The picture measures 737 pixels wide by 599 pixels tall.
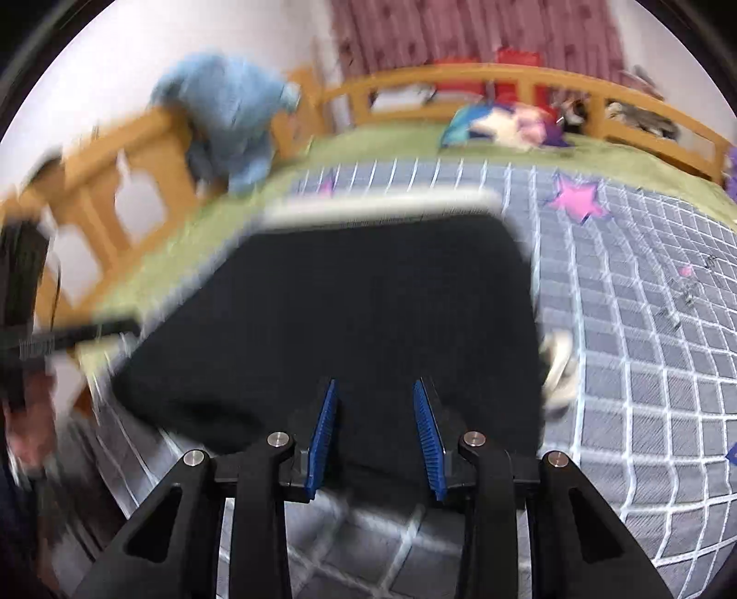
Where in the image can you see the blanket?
(645, 323)

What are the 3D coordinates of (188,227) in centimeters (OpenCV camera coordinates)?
(-49.6, -23.0, 61.5)

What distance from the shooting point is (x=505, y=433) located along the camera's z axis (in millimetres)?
117

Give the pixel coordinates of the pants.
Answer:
[350,304]

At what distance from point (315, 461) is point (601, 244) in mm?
379

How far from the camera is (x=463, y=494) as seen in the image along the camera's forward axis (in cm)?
6.4

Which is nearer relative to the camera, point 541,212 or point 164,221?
point 541,212

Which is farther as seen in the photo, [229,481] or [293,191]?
[293,191]

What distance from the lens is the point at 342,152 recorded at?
0.800m

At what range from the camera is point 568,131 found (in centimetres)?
114.9

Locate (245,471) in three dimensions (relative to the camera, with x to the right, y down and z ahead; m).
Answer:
(-0.034, 0.042, 0.062)

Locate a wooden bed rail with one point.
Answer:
(507, 79)

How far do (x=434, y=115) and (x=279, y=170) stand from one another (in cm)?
60.0

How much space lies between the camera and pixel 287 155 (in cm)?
96.6

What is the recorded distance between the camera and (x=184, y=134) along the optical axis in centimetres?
56.2

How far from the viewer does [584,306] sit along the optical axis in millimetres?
210

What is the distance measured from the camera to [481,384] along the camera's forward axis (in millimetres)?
135

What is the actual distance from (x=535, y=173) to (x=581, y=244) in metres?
0.194

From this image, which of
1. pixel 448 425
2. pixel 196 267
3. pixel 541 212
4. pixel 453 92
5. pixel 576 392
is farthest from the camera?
pixel 453 92

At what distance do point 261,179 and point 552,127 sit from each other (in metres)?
0.828
